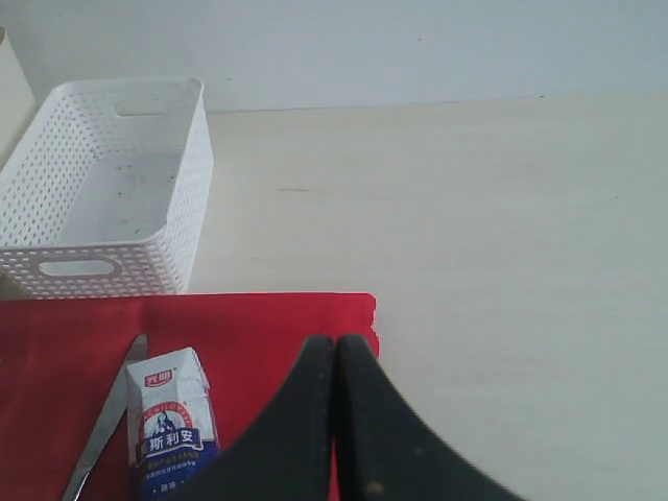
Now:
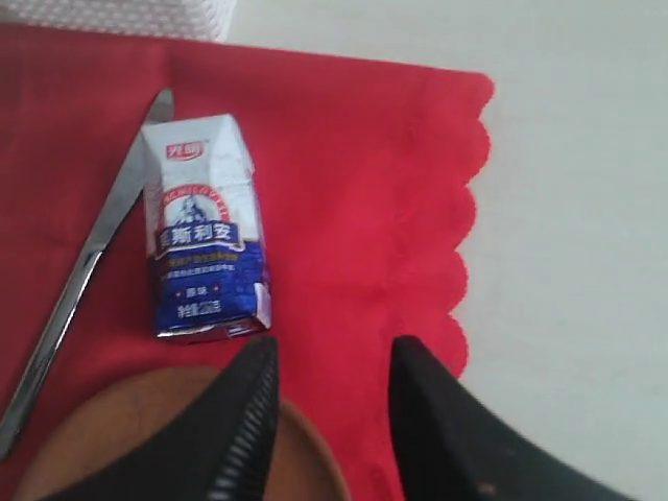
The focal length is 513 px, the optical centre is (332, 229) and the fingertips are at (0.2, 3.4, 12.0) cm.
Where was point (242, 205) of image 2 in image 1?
[201, 413]
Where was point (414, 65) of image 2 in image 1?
[322, 292]
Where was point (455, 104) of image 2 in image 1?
[352, 316]
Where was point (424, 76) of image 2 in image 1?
[329, 299]
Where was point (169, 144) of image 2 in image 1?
[147, 375]
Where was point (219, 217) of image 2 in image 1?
[184, 425]
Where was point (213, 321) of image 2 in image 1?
out of view
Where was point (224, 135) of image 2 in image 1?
[187, 362]
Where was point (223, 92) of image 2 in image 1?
[186, 330]
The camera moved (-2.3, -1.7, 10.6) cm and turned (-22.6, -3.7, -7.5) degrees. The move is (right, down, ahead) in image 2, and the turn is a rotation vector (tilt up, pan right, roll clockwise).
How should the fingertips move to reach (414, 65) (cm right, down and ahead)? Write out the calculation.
Same point in image 1: (322, 292)
Lens distortion: small
Corrected for the turn = (322, 292) rotated by (22.6, 3.7, 7.5) degrees = (361, 87)
Shift in x = 361 - 414 = -53 px
Pixels from centre = 361 - 332 = 29 px
Depth = (focal length * move right - pixels from centre * move ahead) / shift = (513 * (-2.3) - 29 * 10.6) / (-53) = (-1179.9 - 307.4) / (-53) = -1487.3 / (-53) = 28.1 cm
Right of the camera = (x - centre x) * depth / focal length = (414 - 332) * 28.1 / 513 = 4.5 cm
Down from the camera = (y - centre y) * depth / focal length = (65 - 229) * 28.1 / 513 = -9.0 cm
From the fingertips = (right, down, depth) - fingertips = (4.5, -9.0, 28.1) - (0.2, 3.4, 12.0) = (4.3, -12.4, 16.1) cm
Between the fingers? no
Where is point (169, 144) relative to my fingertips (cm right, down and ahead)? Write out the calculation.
Same point in image 1: (147, 375)
Lens distortion: small, but the shift is too small to rely on once the turn is undone
Estimated depth ~ 24.0 cm
Right of the camera = (x - centre x) * depth / focal length = (169 - 332) * 24.0 / 513 = -7.6 cm
Down from the camera = (y - centre y) * depth / focal length = (144 - 229) * 24.0 / 513 = -4.0 cm
From the fingertips = (right, down, depth) - fingertips = (-7.6, -4.0, 24.0) - (0.2, 3.4, 12.0) = (-7.8, -7.4, 12.0) cm
Between the fingers? no
